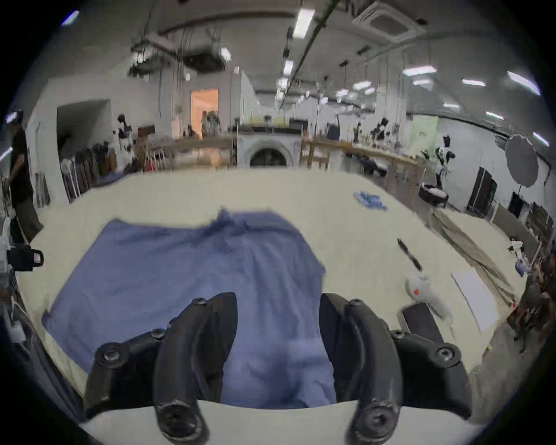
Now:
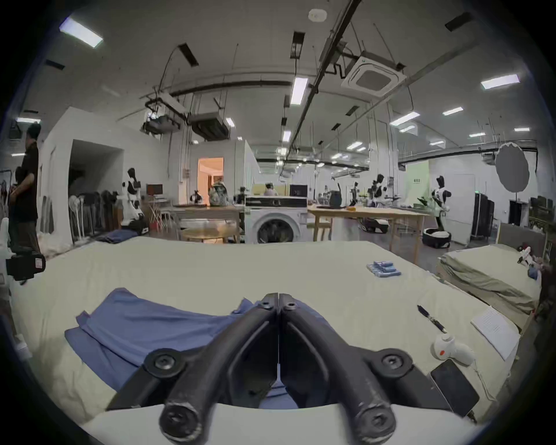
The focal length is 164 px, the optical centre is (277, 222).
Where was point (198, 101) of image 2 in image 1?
[189, 36]
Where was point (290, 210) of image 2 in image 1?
[284, 139]
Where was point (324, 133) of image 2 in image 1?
[330, 69]
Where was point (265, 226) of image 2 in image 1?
[259, 156]
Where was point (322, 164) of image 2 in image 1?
[326, 100]
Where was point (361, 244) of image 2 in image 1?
[352, 176]
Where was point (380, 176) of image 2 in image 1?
[384, 119]
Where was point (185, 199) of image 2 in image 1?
[178, 135]
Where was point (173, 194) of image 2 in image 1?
[166, 132]
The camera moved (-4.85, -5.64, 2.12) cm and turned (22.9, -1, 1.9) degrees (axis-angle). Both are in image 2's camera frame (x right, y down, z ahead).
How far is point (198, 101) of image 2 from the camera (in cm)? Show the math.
In image 1: (189, 36)
Lens distortion: too large to triangulate
Depth ~ 491.2 cm
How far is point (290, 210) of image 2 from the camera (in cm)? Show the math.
In image 1: (284, 139)
Lens distortion: too large to triangulate
Depth ~ 151.2 cm
